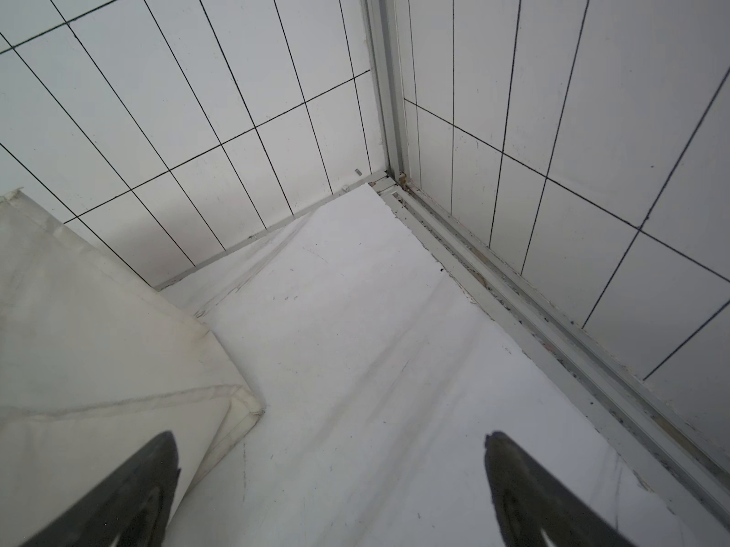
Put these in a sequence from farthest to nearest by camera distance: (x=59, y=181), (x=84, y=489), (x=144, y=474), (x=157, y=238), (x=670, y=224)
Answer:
(x=157, y=238) → (x=59, y=181) → (x=670, y=224) → (x=84, y=489) → (x=144, y=474)

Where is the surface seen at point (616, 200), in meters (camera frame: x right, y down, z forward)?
(0.174, -0.048, 0.235)

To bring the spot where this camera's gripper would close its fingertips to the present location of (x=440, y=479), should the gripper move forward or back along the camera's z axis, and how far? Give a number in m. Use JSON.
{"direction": "forward", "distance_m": 0.149}

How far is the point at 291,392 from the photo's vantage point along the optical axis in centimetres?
30.8

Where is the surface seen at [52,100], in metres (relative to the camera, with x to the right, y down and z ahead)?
(-0.340, -0.175, 0.297)

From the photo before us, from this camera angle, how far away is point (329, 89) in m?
0.423

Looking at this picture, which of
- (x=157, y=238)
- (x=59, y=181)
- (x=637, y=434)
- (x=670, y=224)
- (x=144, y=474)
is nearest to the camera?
(x=144, y=474)

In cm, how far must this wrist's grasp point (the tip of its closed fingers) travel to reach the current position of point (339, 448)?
19.8

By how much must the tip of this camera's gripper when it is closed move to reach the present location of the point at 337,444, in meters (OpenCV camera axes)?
(-0.017, 0.091, 0.176)

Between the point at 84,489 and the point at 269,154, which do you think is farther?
the point at 269,154

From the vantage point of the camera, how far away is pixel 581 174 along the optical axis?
0.820 ft

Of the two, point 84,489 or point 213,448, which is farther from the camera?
point 213,448

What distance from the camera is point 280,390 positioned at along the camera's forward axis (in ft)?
1.022

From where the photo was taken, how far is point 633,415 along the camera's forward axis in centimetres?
26.7

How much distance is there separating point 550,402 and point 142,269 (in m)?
0.532

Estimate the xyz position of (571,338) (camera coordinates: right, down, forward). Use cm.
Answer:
(19.7, 5.9, 31.8)

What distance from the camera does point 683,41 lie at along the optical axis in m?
0.169

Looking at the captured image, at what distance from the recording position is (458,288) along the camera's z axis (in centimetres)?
35.2

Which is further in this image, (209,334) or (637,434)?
(209,334)

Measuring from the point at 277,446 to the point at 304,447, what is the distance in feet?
0.087

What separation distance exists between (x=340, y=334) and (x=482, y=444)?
6.36 inches

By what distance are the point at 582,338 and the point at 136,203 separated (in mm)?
543

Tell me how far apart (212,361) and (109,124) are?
287 mm

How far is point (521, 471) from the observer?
0.271 ft

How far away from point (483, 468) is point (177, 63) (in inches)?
19.06

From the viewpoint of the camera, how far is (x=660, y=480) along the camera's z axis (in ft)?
0.759

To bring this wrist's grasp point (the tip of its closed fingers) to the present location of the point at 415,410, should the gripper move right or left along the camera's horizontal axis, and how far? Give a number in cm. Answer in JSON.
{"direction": "right", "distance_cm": 5.2}
